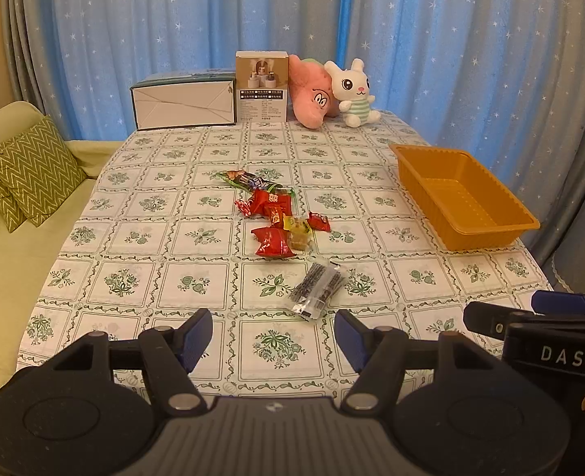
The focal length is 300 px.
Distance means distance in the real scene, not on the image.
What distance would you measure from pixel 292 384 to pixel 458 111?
3.513 feet

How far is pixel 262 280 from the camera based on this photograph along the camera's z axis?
1.226 feet

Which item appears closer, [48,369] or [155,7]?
[48,369]

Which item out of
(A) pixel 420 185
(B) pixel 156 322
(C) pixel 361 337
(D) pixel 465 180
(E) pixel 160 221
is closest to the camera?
(C) pixel 361 337

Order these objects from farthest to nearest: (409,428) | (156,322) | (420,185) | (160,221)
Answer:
(420,185)
(160,221)
(156,322)
(409,428)

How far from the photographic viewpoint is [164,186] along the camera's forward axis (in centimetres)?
51.6

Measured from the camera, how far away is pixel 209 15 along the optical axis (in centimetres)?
83.1

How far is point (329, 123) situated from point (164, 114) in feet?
1.444

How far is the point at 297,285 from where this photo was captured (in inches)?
14.64

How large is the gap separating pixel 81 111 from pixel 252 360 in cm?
142.7

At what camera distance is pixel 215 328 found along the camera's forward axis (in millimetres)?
316

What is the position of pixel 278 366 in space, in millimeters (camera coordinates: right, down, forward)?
(-13, 130, 289)

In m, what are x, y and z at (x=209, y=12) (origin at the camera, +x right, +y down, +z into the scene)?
(-0.277, -0.796, 0.825)

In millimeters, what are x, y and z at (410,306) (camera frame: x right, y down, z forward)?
(148, 84, 354)

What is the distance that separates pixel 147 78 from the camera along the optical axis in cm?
71.7

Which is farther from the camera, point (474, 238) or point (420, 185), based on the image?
point (420, 185)

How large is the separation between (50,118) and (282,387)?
146.3 centimetres

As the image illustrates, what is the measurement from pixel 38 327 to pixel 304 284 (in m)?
0.347

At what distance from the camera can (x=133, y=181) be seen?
52.3 cm

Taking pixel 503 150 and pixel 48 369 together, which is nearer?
pixel 48 369

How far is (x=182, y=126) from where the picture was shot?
0.720 m

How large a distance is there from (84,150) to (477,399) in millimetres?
1454

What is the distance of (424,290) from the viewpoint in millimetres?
373
